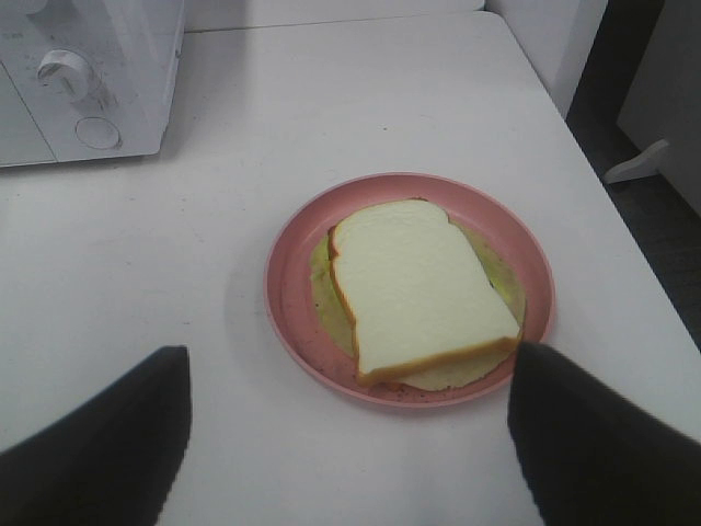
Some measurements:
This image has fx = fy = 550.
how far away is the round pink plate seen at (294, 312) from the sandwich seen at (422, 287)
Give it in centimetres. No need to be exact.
10 centimetres

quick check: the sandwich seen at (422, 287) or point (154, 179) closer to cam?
The sandwich seen at (422, 287)

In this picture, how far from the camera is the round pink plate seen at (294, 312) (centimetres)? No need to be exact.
41 centimetres

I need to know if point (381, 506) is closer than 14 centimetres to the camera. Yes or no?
No

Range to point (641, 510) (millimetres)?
73 millimetres

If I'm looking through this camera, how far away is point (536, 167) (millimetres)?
517 millimetres

